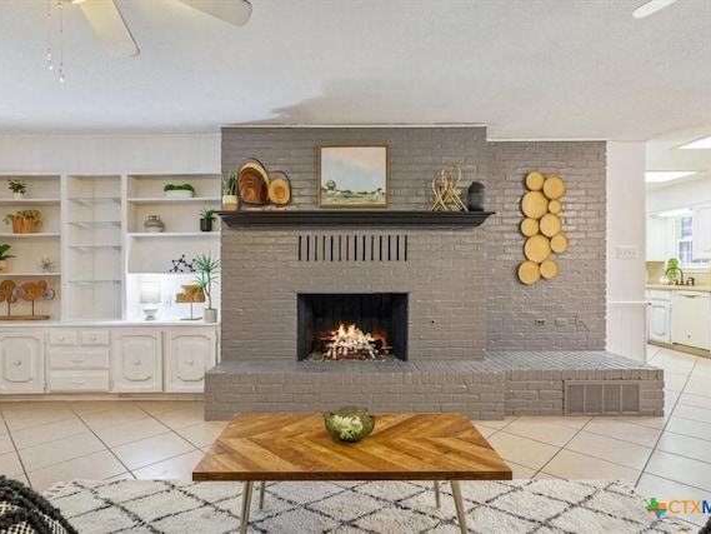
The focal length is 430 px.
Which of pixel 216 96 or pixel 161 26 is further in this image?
pixel 216 96

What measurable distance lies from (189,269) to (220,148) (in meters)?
1.24

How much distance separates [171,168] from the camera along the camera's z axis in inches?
162

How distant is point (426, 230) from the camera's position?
3845mm

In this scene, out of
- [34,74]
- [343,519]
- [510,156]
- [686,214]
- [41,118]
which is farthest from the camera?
[686,214]

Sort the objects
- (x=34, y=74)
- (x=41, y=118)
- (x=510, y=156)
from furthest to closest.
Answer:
(x=510, y=156) > (x=41, y=118) > (x=34, y=74)

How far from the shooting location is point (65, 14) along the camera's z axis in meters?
2.16

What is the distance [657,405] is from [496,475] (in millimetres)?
2775

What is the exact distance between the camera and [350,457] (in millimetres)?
1768

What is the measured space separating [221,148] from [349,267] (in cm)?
161

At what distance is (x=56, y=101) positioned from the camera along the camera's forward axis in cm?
331

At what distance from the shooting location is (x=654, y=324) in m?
6.85

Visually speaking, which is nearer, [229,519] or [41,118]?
[229,519]

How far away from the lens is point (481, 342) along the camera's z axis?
12.6 feet

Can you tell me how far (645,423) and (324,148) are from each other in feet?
11.4

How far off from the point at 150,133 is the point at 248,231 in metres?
1.43

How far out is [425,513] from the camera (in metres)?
2.13

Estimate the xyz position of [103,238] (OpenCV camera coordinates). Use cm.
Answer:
(-261, -30, 439)

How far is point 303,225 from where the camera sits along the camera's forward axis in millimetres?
3807

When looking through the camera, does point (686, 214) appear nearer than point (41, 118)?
No

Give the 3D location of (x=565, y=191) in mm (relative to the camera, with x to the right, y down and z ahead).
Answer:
(2126, -759, 4333)

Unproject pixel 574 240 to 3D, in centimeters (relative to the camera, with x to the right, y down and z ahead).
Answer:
(223, -27, 436)

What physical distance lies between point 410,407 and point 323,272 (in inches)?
53.9
